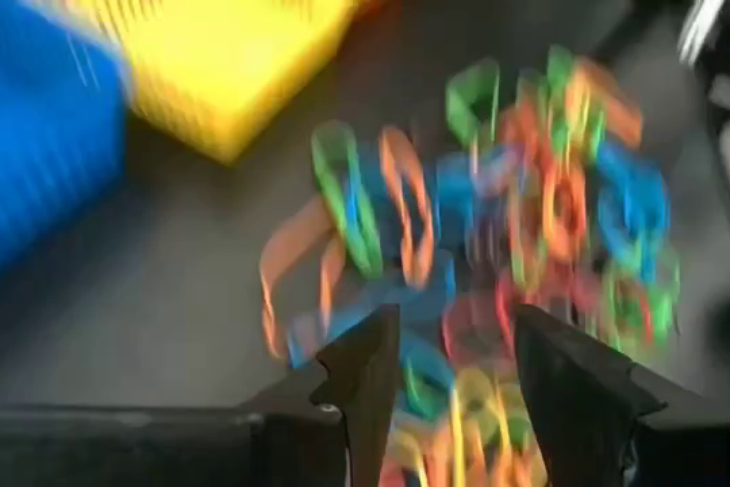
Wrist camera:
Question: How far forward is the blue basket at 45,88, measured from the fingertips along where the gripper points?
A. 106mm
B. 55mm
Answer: A. 106mm

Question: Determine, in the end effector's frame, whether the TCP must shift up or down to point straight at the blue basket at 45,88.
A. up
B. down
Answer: A. up

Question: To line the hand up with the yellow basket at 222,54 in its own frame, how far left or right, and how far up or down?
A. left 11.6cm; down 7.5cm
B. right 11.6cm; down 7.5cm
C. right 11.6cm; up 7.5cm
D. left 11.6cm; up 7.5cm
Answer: D. left 11.6cm; up 7.5cm

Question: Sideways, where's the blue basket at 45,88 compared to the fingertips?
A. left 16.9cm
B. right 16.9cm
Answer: A. left 16.9cm

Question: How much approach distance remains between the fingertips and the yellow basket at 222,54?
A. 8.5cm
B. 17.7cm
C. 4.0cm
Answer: B. 17.7cm

